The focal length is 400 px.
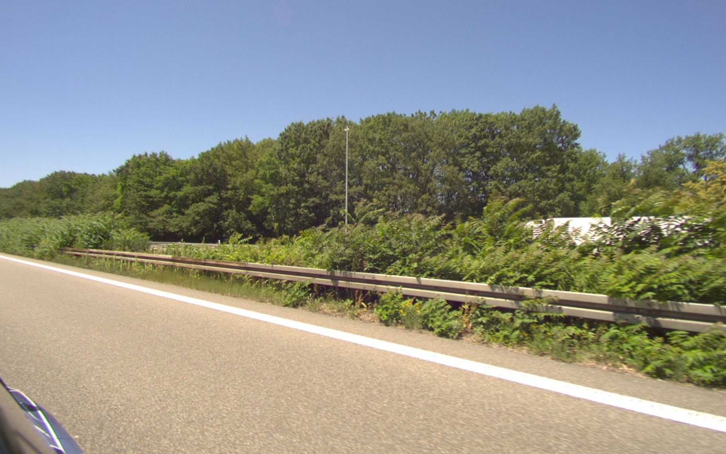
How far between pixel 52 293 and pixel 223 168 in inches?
2570

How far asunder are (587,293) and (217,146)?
75436 millimetres

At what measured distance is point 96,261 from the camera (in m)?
16.8

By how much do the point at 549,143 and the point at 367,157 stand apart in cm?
2665

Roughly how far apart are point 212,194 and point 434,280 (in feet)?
246

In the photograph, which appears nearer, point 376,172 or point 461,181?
point 461,181

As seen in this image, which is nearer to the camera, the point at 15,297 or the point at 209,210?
the point at 15,297

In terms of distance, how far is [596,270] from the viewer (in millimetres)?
5238

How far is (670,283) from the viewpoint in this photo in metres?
4.41

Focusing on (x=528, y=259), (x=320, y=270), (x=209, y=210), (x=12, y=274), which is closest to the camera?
(x=528, y=259)

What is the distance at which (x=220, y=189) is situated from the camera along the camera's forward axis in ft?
249

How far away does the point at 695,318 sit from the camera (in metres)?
4.29

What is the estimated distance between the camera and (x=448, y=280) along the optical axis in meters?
6.03

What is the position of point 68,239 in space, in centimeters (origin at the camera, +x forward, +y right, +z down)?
(2011, -1503, 64)

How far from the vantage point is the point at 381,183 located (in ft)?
191

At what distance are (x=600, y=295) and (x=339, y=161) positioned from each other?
55.3m

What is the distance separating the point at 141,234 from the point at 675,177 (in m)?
73.1

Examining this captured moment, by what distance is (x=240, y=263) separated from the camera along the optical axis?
10488 mm

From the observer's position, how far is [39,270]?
618 inches

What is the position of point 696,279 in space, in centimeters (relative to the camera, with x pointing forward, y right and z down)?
(438, 366, 56)

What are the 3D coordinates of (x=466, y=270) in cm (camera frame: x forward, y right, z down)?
(634, 165, 68)

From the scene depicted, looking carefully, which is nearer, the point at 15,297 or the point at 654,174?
the point at 15,297

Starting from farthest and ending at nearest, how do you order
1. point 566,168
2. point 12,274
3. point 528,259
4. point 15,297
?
point 566,168 > point 12,274 > point 15,297 > point 528,259
